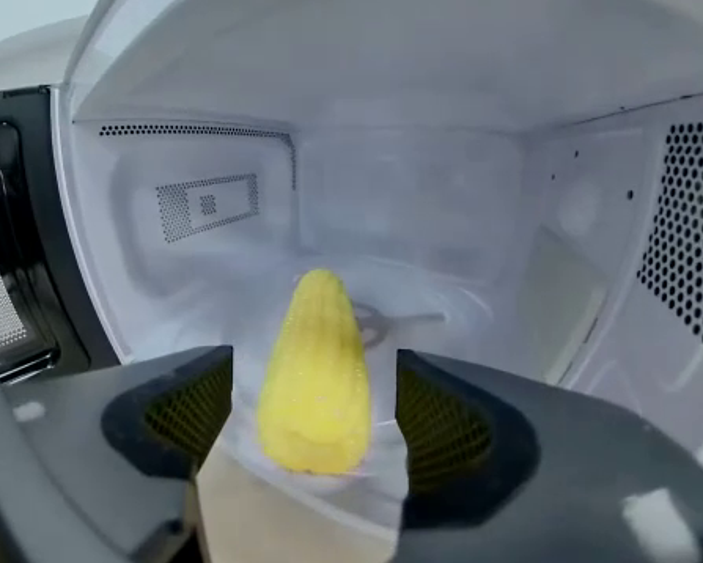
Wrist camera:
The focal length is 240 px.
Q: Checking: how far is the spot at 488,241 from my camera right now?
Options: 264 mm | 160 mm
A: 264 mm
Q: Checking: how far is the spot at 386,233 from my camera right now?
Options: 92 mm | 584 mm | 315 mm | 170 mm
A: 315 mm
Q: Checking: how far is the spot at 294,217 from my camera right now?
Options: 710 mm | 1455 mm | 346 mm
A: 346 mm
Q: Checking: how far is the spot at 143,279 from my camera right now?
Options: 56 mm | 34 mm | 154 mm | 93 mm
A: 154 mm
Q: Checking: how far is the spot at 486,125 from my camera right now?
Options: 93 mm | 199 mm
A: 199 mm
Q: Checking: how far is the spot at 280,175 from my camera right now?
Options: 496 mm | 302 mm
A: 302 mm
